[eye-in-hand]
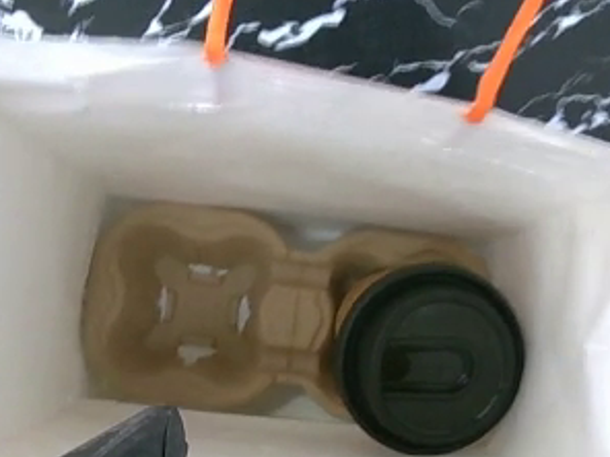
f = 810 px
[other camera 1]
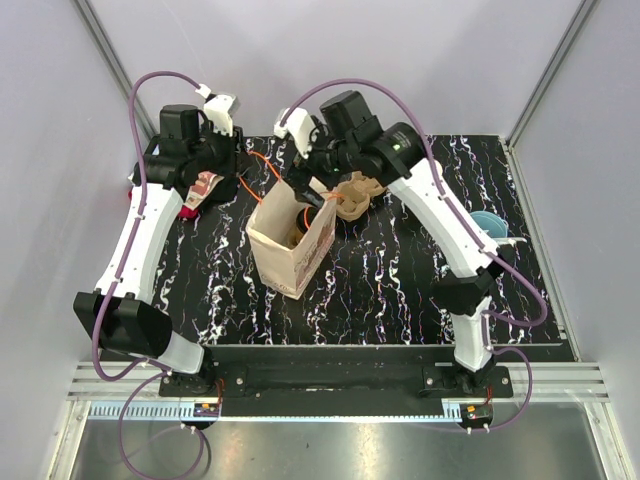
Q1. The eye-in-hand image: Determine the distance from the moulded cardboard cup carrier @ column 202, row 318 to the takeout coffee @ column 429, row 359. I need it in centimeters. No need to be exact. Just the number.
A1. 16

